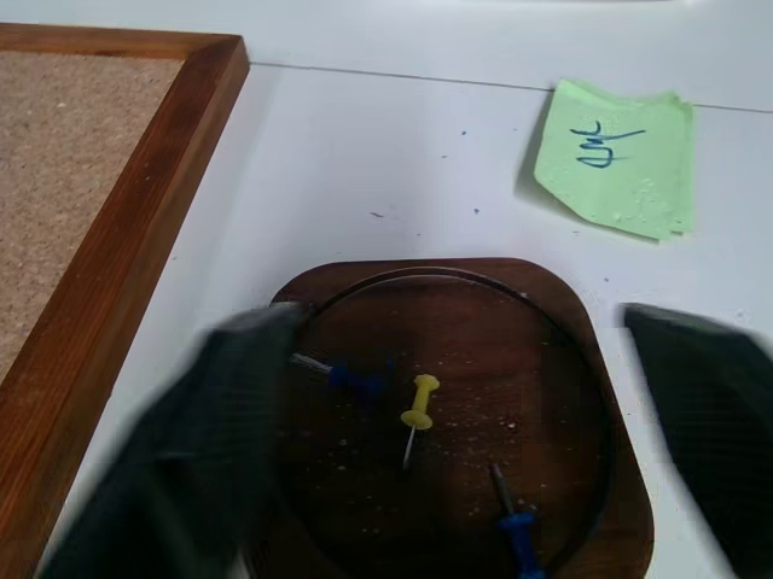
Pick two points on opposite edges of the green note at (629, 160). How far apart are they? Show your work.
Actual size ≈ 7.3 cm
Edge pixels: (540, 149), (691, 169)
Size in the image = √((691 - 540)² + (169 - 149)²) = 152 px
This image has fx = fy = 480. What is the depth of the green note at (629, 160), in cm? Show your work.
Distance = focal length · actual size / size in the image = 480 · 7.3 / 152 = 23.1 cm
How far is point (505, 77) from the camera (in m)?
0.26
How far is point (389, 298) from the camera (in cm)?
16.5
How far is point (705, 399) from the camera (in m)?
0.07
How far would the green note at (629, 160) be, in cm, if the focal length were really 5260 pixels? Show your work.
Distance = focal length · actual size / size in the image = 5260 · 7.3 / 152 = 252.6 cm
